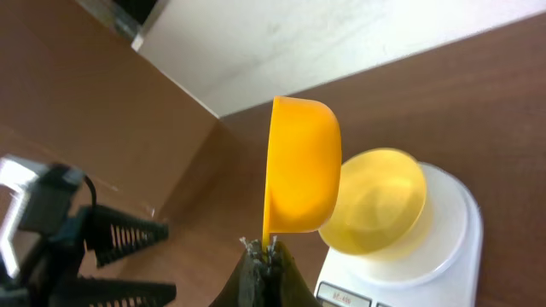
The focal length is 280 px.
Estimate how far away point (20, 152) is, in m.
0.728
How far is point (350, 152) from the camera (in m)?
0.461
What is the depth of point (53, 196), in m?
0.191
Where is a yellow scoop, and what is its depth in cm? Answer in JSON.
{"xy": [304, 149], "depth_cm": 10.0}
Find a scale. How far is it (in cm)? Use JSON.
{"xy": [429, 280], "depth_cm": 24.6}
